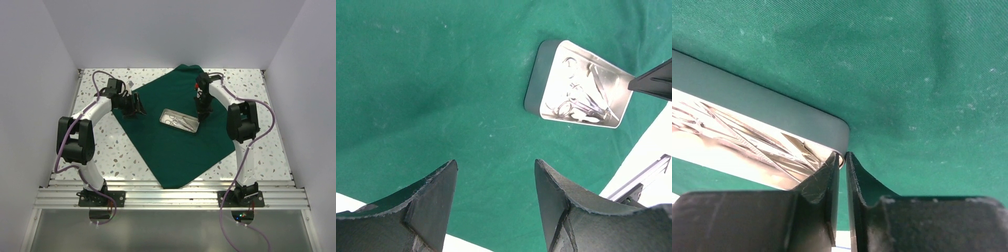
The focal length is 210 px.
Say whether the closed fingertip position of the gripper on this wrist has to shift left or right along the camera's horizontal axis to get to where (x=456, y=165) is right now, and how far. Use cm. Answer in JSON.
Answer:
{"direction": "left", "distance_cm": 2.9}

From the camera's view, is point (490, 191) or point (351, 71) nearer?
point (351, 71)

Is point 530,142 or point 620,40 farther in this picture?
point 620,40

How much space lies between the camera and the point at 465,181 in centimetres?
23.7

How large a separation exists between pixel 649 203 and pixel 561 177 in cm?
91.2

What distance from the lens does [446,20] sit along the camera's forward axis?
0.17 metres

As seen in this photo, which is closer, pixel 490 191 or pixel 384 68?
pixel 384 68

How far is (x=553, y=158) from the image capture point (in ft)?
1.05

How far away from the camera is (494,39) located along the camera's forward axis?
7.73 inches

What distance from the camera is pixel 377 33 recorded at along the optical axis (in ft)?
0.47

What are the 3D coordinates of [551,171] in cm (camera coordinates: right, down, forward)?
(2.5, 2.5, 11.7)

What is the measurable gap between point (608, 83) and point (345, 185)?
13.95 inches

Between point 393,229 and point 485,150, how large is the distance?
176 mm

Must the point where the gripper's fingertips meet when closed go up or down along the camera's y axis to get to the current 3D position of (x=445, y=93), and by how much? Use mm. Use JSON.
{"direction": "up", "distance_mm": 56}

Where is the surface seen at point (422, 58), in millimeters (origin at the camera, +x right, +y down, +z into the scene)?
(-70, -57, 166)

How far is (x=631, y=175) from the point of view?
567mm

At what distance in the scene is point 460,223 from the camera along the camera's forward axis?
0.843 ft

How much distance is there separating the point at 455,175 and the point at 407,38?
111mm

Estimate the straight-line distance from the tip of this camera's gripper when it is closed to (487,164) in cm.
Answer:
10.2

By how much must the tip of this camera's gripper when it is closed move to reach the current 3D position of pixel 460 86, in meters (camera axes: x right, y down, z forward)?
(-0.036, -0.064, 0.045)

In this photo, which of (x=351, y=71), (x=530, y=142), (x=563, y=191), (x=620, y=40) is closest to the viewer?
(x=563, y=191)

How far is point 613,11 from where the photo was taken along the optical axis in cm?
28.0

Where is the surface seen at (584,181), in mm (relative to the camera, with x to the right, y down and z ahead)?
(153, 109, 408)

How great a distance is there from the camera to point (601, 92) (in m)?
0.32

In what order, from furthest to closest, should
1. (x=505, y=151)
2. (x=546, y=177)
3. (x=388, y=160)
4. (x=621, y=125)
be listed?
(x=621, y=125) → (x=505, y=151) → (x=388, y=160) → (x=546, y=177)

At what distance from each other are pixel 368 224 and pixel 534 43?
219mm

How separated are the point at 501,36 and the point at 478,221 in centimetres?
23.1
